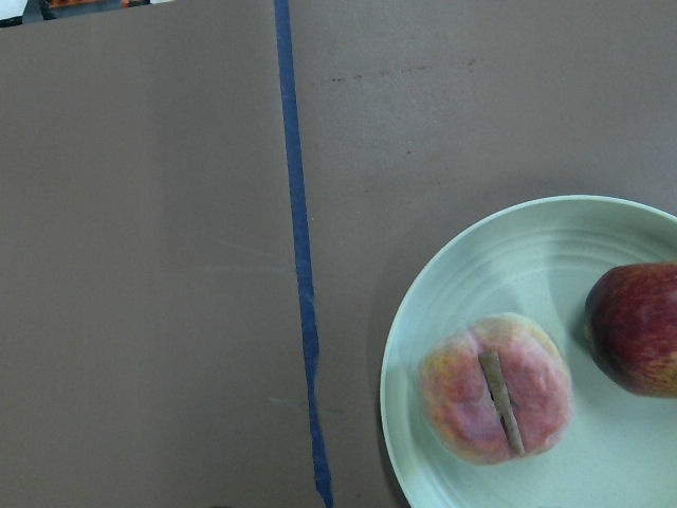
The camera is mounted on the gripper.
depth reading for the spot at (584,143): 0.316 m
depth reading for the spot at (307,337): 0.314 m
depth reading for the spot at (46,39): 0.361 m
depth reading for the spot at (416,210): 0.319 m
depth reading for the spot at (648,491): 0.280 m
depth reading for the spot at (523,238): 0.296 m
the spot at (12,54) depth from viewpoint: 0.361 m
